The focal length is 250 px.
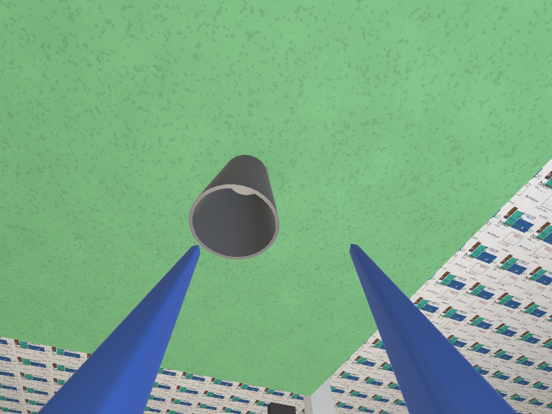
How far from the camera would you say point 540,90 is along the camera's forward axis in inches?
9.72

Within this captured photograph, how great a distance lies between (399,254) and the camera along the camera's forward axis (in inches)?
13.93

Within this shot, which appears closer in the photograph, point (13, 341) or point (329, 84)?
point (329, 84)

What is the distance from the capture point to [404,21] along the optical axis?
21.8 cm

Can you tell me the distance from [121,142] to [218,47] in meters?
0.145

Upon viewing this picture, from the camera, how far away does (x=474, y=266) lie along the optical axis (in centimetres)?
148.8

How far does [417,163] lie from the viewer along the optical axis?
0.933ft

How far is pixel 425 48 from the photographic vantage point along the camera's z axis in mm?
228

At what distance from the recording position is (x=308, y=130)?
0.264 meters

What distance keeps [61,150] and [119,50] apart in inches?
5.19

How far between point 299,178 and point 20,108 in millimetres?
298

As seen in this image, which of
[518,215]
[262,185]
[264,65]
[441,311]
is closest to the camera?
[262,185]

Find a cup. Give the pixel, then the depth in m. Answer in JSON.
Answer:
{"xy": [236, 211], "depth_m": 0.269}

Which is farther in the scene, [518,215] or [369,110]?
[518,215]

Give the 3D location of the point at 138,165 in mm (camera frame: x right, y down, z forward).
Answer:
(-158, -47, 282)

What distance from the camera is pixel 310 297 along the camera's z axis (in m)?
0.397

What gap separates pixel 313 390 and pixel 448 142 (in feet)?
1.870

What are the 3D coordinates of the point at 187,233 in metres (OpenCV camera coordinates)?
(-0.119, 0.036, 0.330)
